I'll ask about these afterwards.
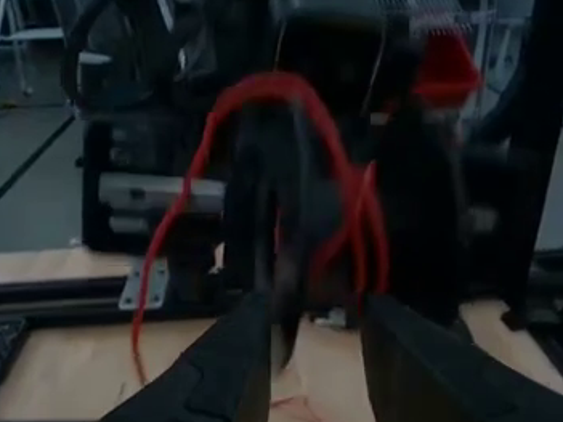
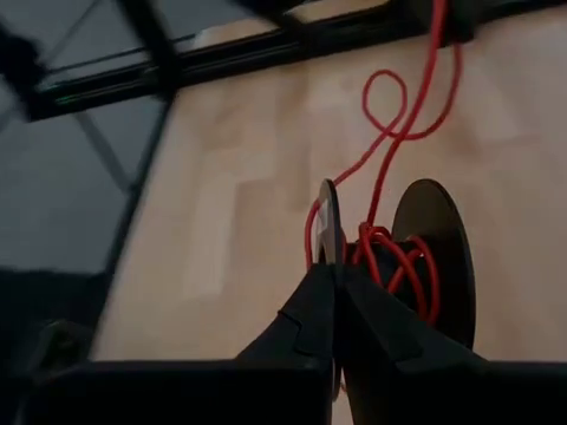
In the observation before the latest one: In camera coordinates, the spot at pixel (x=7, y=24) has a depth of 4.15 m.
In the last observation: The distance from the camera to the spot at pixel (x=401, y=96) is 0.45 m.
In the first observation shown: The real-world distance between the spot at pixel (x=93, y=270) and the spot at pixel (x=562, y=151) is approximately 3.26 m.
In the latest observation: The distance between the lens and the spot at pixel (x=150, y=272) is 0.38 m.
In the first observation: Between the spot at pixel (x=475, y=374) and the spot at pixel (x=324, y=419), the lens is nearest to the spot at pixel (x=475, y=374).
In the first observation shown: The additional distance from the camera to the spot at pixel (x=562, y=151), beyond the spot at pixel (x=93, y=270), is 2.55 m.
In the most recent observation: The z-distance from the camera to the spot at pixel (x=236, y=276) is 0.35 m.
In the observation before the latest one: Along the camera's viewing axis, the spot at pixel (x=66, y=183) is 2.99 m out.
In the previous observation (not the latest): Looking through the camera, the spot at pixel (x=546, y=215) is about 2.49 m away.
